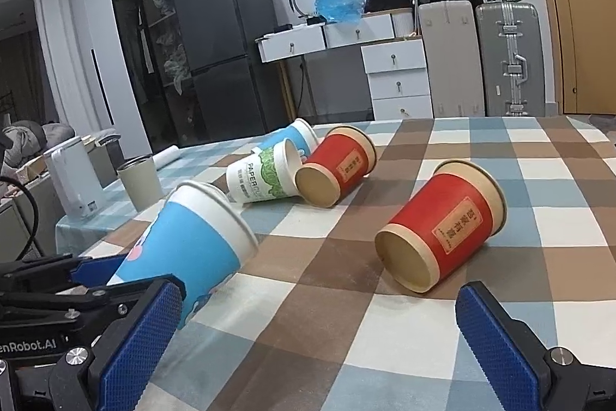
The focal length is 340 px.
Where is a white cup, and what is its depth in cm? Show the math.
Position in the image: (262, 176)
Edge pixels: (260, 151), (268, 200)
Size in the image = sqrt((268 - 260)**2 + (200 - 151)**2) = 50 px
Actual size ~ 5.8 cm
Distance from the camera = focal length * actual size / size in the image = 340 * 5.8 / 50 = 39.4 cm
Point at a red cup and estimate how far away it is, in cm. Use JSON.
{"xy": [459, 210], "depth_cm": 21.1}
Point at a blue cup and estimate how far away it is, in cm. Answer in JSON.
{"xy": [198, 242], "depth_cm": 18.4}
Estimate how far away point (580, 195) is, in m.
0.274
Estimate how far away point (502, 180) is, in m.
0.343
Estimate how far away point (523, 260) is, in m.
0.222
